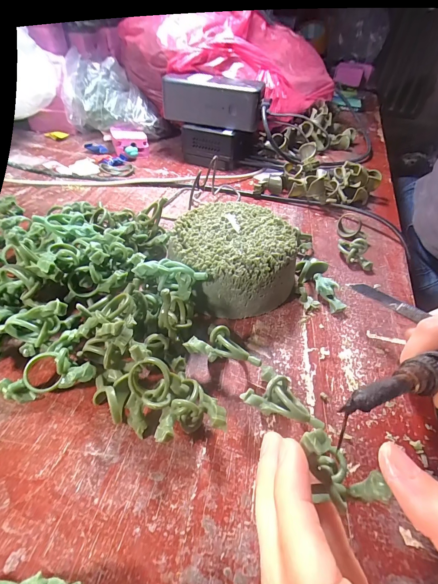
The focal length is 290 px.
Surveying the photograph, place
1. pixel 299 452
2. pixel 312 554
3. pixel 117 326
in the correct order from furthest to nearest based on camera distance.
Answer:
1. pixel 117 326
2. pixel 299 452
3. pixel 312 554

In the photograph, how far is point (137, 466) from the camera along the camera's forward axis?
155mm

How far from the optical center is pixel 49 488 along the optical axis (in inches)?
5.74

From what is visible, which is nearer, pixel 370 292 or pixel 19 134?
pixel 370 292

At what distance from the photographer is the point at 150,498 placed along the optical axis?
146mm

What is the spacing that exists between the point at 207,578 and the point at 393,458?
9.5 cm

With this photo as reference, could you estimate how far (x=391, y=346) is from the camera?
0.719ft

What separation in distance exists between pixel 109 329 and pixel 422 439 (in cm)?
19.4

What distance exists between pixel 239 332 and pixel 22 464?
0.149 m

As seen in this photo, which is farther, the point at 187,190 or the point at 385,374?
the point at 187,190

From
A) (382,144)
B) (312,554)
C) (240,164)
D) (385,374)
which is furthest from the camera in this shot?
(382,144)

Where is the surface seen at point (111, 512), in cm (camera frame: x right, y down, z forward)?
(-5.2, 10.6, 14.1)

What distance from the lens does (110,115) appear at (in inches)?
17.03

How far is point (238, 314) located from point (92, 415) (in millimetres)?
118

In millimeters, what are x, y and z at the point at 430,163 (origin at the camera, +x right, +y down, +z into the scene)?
(1388, -841, 1927)

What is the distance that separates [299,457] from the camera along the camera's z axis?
0.109 meters

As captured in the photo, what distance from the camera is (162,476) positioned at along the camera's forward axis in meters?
0.152

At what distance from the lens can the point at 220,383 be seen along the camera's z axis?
191 mm

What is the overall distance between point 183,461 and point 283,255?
14.9 centimetres

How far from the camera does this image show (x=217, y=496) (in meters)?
0.147

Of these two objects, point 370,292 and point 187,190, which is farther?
point 187,190

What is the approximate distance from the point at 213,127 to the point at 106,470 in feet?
1.303

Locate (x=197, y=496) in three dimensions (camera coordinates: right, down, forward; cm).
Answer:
(-1.1, 10.2, 14.7)
